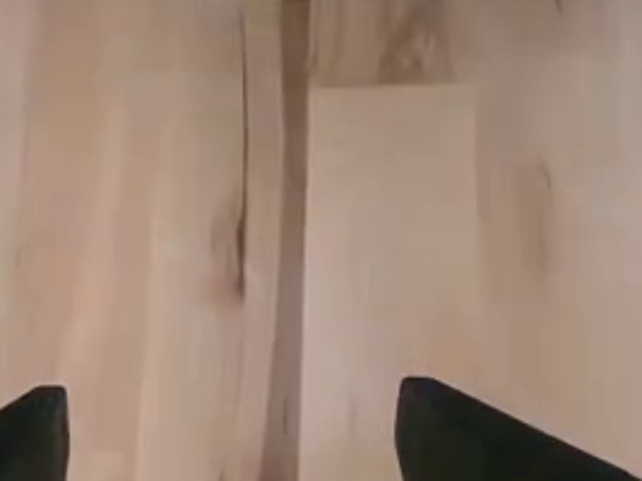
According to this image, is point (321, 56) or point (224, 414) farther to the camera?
point (321, 56)

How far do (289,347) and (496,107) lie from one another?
89mm

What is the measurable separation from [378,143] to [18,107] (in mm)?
112

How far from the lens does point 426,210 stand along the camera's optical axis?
0.22 metres

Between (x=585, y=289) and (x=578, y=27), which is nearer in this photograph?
(x=585, y=289)

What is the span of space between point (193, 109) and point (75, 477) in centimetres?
11.3

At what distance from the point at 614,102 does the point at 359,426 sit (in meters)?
0.11

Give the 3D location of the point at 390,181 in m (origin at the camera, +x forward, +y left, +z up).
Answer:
(0.227, -0.018, 0.016)

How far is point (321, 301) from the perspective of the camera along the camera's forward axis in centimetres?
21.7

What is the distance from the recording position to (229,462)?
8.03 inches

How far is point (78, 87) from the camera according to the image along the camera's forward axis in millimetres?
238

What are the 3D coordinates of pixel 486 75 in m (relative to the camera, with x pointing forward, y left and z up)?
(0.236, -0.045, 0.046)

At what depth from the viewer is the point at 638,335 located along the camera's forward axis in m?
0.21

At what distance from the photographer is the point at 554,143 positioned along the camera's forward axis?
0.752ft

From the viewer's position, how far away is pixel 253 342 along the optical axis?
21.4cm

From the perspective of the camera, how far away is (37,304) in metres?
0.22

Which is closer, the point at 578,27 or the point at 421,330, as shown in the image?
the point at 421,330

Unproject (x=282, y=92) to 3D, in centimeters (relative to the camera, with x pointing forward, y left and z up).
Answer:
(23.6, 1.2, 4.4)

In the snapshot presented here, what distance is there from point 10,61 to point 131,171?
0.06 meters

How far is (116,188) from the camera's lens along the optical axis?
0.23 m

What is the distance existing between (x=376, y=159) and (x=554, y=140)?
1.87 inches
